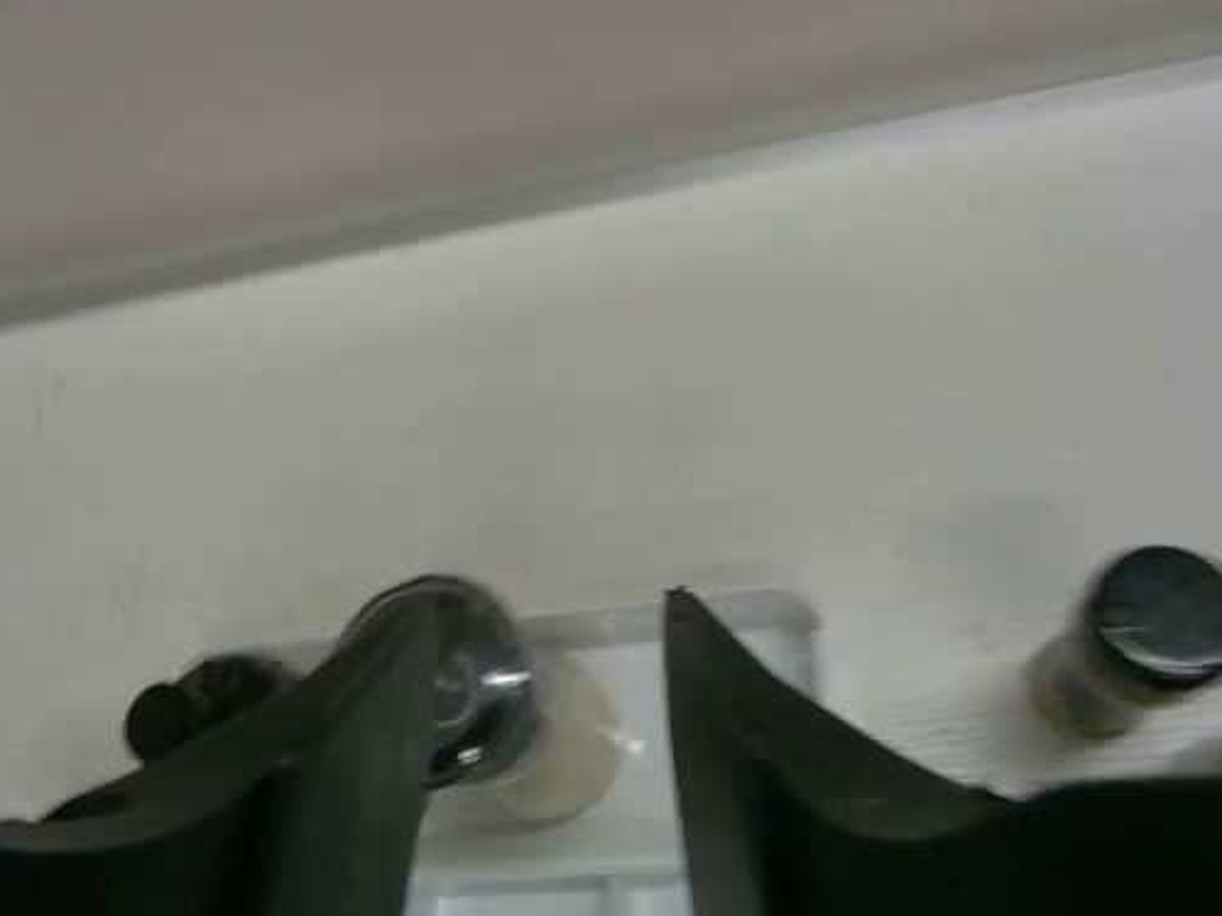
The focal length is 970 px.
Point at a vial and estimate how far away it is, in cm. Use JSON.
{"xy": [1154, 633], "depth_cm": 25.6}
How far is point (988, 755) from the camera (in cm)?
34.8
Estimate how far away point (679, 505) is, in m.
0.413
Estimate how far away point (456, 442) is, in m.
0.454
